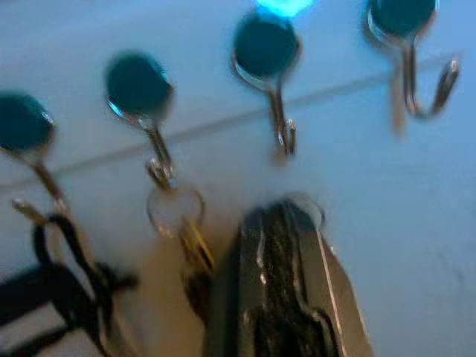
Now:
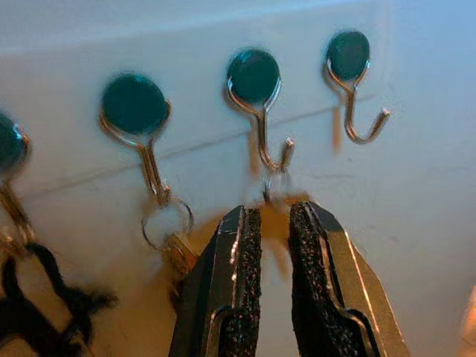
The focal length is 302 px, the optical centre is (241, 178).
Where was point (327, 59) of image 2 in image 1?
[368, 12]
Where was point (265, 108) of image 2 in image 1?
[281, 84]
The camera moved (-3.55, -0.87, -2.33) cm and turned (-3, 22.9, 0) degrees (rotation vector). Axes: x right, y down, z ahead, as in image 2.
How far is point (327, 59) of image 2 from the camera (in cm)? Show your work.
In image 1: (368, 12)
Lens distortion: small
Without the rotation = (368, 12) rotated by (3, -22.9, 0) degrees = (242, 5)
Parallax in x = 242 - 327 = -85 px
Pixels from centre = 242 - 241 = 1 px
Depth = (focal length · move right - pixels from centre · move ahead) / parallax = (302 · (-3.55) - 1 · (-2.33)) / (-85) = (-1072.1 - (-2.33)) / (-85) = -1069.77 / (-85) = 12.6 cm
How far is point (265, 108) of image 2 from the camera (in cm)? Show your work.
In image 1: (281, 84)
Lens distortion: small
Without the rotation = (281, 84) rotated by (3, -22.9, 0) degrees = (158, 63)
Parallax in x = 158 - 265 = -107 px
Pixels from centre = 158 - 241 = -83 px
Depth = (focal length · move right - pixels from centre · move ahead) / parallax = (302 · (-3.55) - (-83) · (-2.33)) / (-107) = (-1072.1 - 193.39) / (-107) = -1265.49 / (-107) = 11.8 cm
